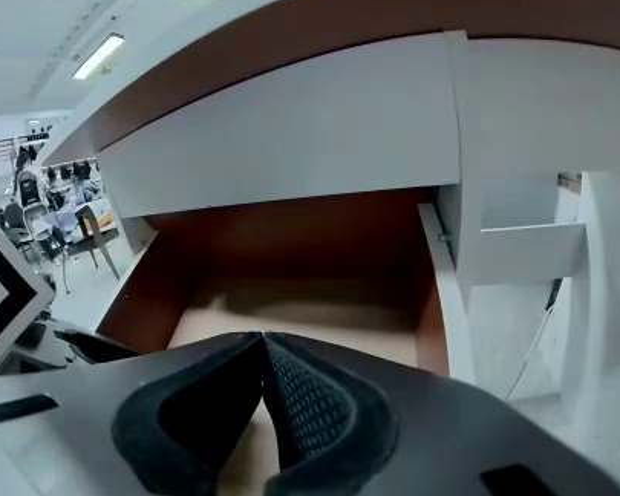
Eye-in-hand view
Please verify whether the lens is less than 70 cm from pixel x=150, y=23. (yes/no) no
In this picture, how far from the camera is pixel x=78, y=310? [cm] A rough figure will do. 125 cm
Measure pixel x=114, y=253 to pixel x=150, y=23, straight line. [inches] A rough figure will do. 124 in
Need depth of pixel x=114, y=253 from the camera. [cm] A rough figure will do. 208 cm
